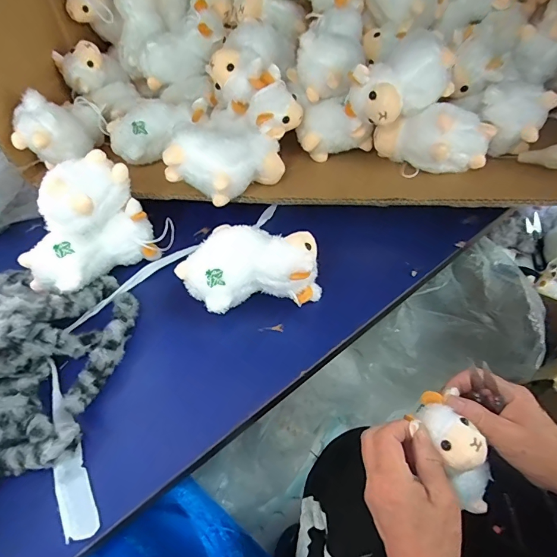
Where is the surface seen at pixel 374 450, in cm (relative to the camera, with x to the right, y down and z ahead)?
(7.8, 14.0, 32.2)

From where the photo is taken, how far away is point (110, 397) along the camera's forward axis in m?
0.348

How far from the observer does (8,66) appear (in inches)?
18.27

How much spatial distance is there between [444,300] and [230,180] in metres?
0.575

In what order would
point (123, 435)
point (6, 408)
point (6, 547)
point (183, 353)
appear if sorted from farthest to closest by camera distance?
point (183, 353) > point (123, 435) > point (6, 408) > point (6, 547)

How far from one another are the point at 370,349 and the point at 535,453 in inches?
17.29

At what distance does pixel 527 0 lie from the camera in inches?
20.85

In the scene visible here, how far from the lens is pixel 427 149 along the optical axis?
42.5 centimetres

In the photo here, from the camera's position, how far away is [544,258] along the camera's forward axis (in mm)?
787

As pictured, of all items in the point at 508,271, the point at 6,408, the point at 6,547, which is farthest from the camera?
the point at 508,271

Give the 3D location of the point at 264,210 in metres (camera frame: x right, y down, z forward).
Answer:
(-0.016, -0.077, 0.459)

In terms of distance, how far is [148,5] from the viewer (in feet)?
1.782

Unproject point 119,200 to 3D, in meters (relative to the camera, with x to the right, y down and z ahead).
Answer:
(-0.156, -0.076, 0.388)

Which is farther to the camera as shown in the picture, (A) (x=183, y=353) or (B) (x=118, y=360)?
(A) (x=183, y=353)

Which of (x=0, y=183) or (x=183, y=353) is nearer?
(x=183, y=353)

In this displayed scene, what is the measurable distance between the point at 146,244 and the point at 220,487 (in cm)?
42.4

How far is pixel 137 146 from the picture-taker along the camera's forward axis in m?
0.472

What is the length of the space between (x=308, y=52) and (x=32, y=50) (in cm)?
35.7

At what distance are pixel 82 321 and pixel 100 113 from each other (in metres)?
0.278

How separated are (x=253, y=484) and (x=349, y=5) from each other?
71.7 cm

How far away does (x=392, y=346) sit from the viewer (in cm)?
74.8

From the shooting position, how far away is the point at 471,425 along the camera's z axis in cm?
33.5

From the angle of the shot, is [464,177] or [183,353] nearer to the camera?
[183,353]
